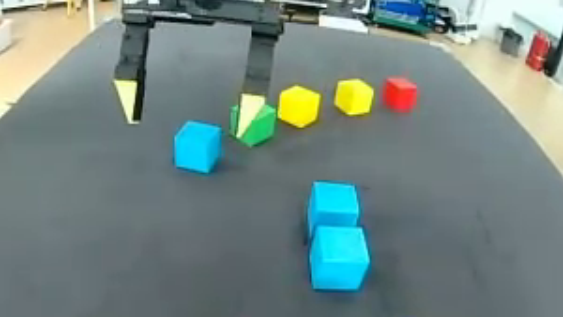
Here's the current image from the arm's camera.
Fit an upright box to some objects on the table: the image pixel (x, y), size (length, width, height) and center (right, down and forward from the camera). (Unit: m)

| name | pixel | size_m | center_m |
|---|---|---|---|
| blue cube | [338, 256] | [0.033, 0.030, 0.029] | [0.035, 0.065, 0.244] |

